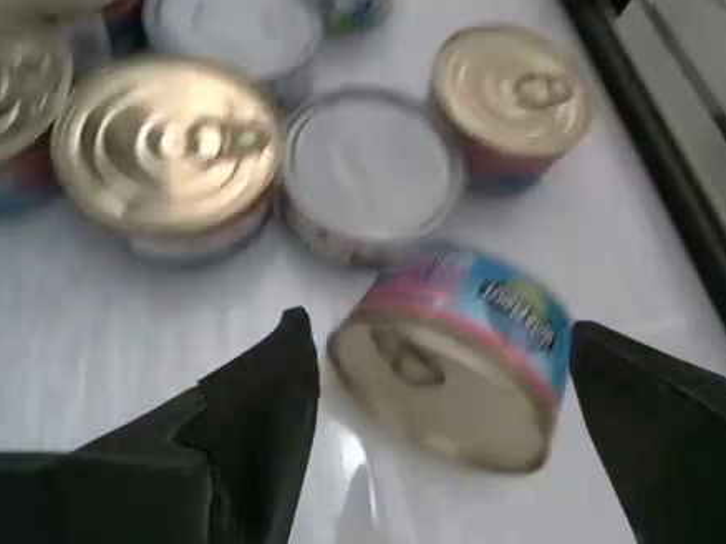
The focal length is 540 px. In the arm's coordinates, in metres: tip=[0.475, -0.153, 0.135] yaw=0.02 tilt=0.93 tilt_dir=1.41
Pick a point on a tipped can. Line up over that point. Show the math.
Tipped can: pixel (454, 350)
Where the gripper would land: (351, 453)
Offset right in the image ≈ 0.018 m
Offset up in the image ≈ 0.017 m
Image right, in the arm's axes = (cos(yaw), sin(yaw)) = (cos(0.02), sin(0.02)) = (1.000, 0.020)
Image up, in the arm's axes = (-sin(yaw), cos(yaw)) = (-0.020, 1.000)
Move = offset right × image right + offset up × image up = 0.018 × (1.000, 0.020) + 0.017 × (-0.020, 1.000) = (0.018, 0.017) m
New position = tip + move = (0.475, -0.153) + (0.018, 0.017) = (0.493, -0.136) m
Length of the move = √(0.018² + 0.017²) = 0.025 m
Lined up to begin with (within 0.02 m)? 0.025 ≥ 0.02, so no
